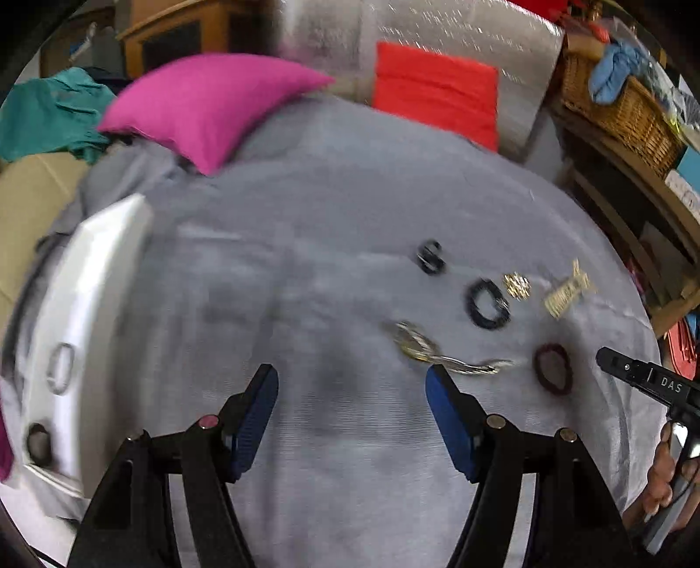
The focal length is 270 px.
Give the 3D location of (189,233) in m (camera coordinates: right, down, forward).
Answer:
(-0.196, -0.082, 0.280)

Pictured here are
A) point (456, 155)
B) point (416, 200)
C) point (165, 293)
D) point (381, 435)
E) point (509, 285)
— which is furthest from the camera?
point (456, 155)

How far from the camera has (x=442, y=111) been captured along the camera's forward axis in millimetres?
590

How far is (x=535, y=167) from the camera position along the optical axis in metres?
0.833

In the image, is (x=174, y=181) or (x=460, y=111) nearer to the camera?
(x=174, y=181)

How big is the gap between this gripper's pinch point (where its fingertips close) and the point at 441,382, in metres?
0.048

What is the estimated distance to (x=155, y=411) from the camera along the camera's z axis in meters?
0.163

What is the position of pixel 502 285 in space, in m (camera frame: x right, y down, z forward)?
(0.177, -0.018, 0.275)

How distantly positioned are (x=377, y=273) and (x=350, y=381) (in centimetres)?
11.8

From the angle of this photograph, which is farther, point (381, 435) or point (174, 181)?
point (174, 181)

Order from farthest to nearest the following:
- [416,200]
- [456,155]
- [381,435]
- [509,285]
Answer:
[456,155] → [416,200] → [509,285] → [381,435]

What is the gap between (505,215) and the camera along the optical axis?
1.225ft

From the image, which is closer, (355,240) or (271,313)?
(271,313)

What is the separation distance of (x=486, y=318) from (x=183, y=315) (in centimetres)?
29.1

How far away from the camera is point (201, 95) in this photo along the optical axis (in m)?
0.285

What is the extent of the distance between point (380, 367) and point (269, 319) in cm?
10.3

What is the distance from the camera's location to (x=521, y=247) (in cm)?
32.8

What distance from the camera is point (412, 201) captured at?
364mm

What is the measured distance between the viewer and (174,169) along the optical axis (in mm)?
393

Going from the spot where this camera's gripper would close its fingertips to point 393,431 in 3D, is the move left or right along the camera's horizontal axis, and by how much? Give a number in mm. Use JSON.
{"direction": "right", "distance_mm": 33}

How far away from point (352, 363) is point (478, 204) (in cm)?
33.6

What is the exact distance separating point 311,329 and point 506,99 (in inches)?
39.83

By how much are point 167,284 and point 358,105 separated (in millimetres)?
583

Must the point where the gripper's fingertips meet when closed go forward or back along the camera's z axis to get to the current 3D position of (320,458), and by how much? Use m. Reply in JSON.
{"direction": "forward", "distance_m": 0.036}

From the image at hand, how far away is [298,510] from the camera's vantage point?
14.2 centimetres

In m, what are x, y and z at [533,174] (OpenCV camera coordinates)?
(0.518, -0.354, 0.566)

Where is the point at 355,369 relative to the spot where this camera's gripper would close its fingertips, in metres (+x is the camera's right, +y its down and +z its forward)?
(0.005, 0.021, 0.081)
